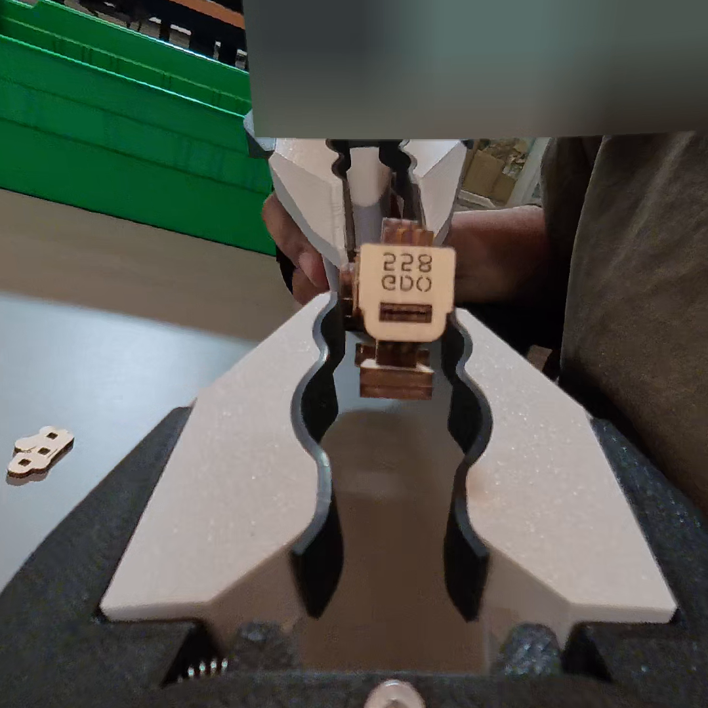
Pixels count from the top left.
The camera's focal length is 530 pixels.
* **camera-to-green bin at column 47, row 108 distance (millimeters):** 367
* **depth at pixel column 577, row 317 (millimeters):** 303
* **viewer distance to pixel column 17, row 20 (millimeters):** 504
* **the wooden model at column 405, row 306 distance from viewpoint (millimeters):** 130
